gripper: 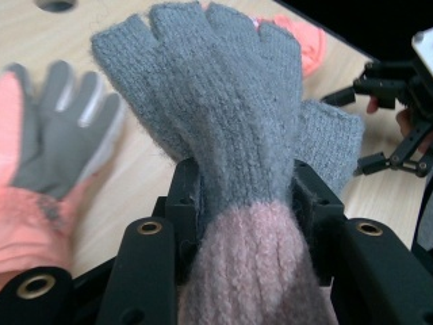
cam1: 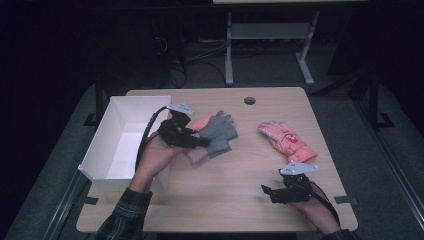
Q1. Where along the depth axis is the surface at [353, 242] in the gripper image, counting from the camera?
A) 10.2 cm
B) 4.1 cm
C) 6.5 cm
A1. C)

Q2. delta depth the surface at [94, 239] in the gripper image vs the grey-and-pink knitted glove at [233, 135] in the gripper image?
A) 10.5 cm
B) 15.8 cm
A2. B)

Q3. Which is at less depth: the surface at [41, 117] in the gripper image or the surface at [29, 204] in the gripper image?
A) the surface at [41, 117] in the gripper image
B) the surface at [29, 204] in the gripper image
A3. B)

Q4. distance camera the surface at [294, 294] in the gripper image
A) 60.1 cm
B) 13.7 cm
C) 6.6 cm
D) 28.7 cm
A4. C)

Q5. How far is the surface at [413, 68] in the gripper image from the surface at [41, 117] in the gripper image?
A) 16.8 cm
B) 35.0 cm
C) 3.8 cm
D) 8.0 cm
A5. B)

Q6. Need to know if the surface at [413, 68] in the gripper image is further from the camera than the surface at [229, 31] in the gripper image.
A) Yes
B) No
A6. A)

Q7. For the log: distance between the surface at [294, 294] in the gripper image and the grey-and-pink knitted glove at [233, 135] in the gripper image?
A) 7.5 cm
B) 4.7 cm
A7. B)

